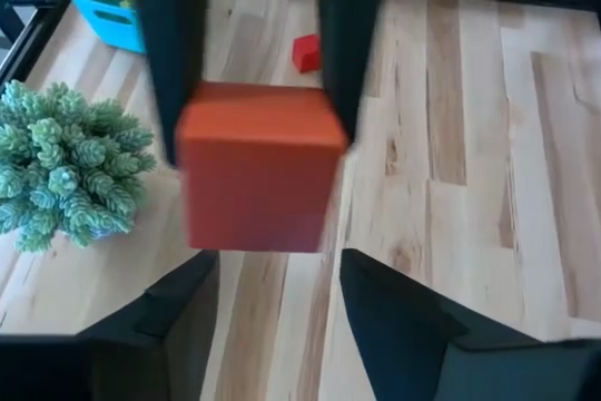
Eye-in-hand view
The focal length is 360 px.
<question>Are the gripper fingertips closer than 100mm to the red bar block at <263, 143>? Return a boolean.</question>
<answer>true</answer>
